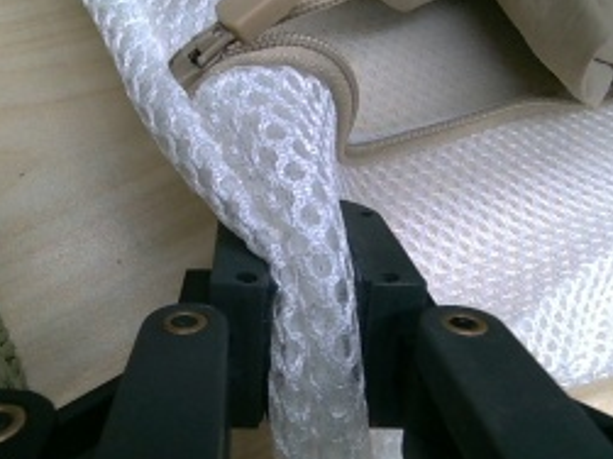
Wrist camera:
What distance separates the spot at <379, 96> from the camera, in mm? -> 139 mm.
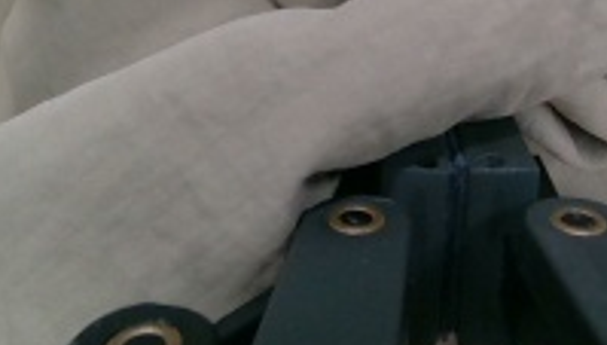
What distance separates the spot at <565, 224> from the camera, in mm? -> 69 mm.
